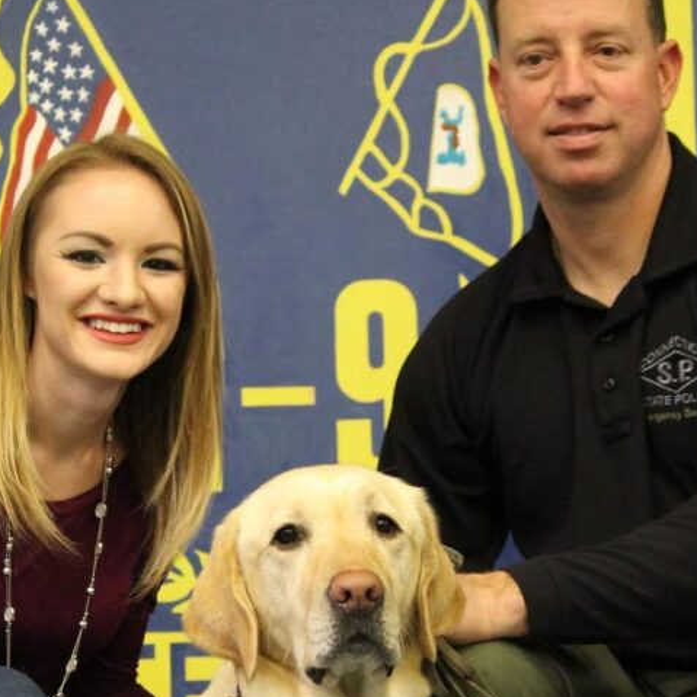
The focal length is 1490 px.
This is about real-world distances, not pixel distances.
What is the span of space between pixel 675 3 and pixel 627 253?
3.35ft

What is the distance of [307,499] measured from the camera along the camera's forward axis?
6.72ft

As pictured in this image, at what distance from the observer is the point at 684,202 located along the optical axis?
96.5 inches

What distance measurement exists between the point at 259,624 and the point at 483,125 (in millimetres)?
1560

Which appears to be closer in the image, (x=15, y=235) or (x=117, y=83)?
(x=15, y=235)

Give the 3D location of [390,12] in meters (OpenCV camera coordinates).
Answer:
(0.09, -0.73, 3.26)

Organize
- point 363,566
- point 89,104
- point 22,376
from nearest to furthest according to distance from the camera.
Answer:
point 363,566 < point 22,376 < point 89,104

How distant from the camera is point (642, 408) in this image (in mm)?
2357

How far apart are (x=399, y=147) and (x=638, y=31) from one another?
2.75 ft

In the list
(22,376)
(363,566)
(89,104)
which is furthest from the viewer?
(89,104)

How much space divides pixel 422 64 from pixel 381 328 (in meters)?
0.58

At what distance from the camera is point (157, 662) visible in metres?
3.22

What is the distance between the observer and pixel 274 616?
2.01 metres

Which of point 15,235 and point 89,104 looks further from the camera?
point 89,104

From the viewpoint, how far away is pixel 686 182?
2.48 metres

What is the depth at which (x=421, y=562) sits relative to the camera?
6.83 ft

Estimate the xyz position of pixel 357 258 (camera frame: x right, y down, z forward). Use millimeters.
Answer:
(19, -196, 3248)

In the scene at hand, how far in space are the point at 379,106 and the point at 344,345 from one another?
0.53m

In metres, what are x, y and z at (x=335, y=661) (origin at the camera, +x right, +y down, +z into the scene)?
(-0.02, 0.41, 1.92)

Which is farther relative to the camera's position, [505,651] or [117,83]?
[117,83]

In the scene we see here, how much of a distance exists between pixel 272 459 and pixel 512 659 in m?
1.22

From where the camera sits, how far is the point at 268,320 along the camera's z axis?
323cm

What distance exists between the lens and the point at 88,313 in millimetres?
2266
